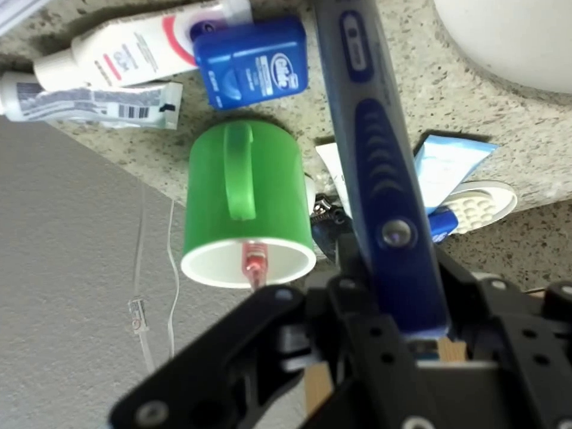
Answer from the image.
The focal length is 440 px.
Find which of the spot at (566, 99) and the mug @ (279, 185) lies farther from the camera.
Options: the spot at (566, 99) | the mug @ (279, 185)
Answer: the spot at (566, 99)
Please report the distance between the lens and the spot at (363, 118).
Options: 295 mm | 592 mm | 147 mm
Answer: 147 mm
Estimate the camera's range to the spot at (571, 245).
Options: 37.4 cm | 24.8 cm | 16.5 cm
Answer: 37.4 cm
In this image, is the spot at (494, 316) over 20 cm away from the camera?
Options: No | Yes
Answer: No
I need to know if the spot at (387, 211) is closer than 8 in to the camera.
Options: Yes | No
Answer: Yes
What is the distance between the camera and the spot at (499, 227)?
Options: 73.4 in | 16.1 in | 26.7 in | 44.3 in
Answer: 16.1 in
